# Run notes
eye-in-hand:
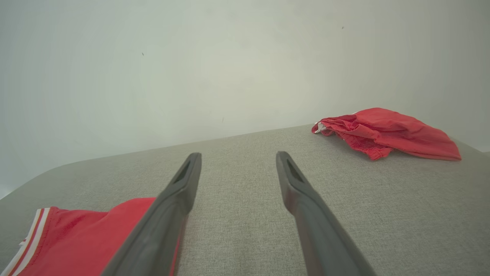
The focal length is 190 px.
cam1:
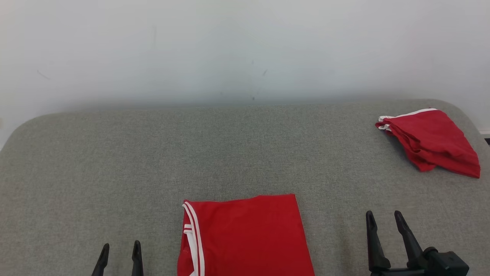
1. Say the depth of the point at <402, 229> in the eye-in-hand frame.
19.0 cm
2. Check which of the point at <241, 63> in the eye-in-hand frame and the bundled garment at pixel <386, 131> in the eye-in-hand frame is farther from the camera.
the point at <241, 63> in the eye-in-hand frame
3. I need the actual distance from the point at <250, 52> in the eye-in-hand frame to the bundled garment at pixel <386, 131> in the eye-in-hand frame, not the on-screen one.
42.6 cm
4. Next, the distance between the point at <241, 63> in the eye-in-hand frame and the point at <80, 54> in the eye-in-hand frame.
50.5 cm
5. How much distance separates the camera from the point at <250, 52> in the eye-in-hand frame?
55.1 cm
